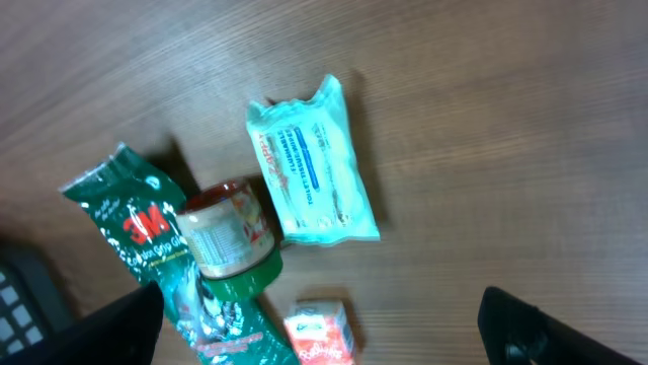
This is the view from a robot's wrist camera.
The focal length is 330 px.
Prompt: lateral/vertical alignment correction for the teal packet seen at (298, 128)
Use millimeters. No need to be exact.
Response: 17 millimeters left, 10 millimeters up

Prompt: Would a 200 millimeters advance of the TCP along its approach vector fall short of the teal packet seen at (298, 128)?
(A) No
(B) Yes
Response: A

